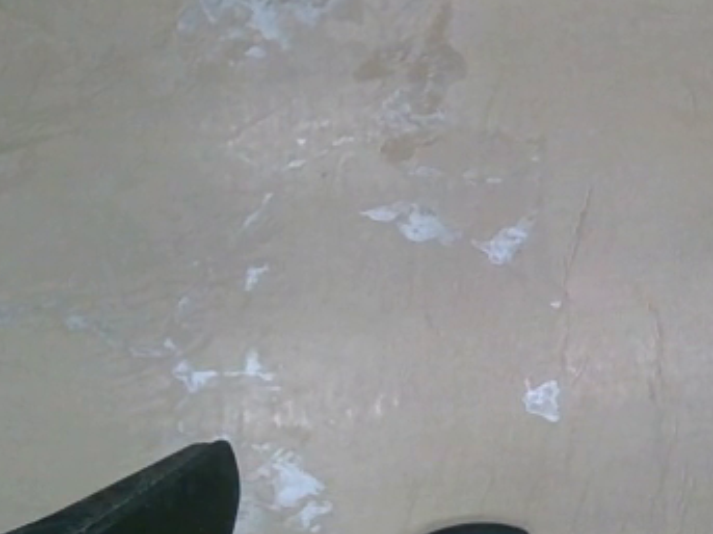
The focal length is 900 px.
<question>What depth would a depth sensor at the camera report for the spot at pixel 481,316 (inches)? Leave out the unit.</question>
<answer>15.1</answer>
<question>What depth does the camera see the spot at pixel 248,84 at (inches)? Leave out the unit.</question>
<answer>16.2</answer>
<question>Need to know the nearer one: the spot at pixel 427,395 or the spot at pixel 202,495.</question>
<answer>spot at pixel 202,495</answer>
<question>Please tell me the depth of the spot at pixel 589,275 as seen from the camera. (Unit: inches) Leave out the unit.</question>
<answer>15.0</answer>
